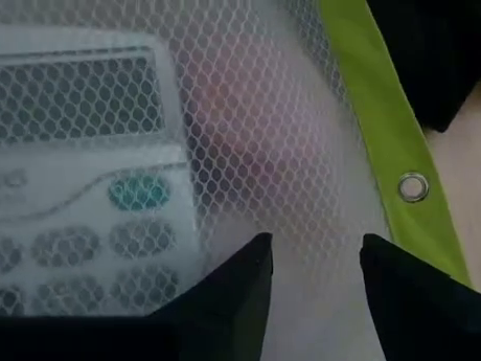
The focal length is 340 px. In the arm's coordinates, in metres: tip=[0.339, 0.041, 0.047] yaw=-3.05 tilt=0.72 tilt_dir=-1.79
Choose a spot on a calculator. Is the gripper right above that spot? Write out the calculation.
Calculator: at (62, 209)
Where the gripper would land: (289, 258)
Offset right in the image ≈ -0.082 m
Offset up in the image ≈ 0.013 m
Image right, in the arm's axes = (cos(yaw), sin(yaw)) = (cos(-3.05), sin(-3.05)) = (-0.996, -0.091)
Image up, in the arm's axes = (-sin(yaw), cos(yaw)) = (0.091, -0.996)
Move = offset right * image right + offset up * image up = -0.082 * (-0.996, -0.091) + 0.013 * (0.091, -0.996) = (0.083, -0.005) m
Target = tip + move = (0.339, 0.041) + (0.083, -0.005) = (0.422, 0.036) m
Length of the move = sqrt(0.083^2 + (-0.005)^2) = 0.083 m
Lined up (within 0.02 m)? 0.083 >= 0.02, so no
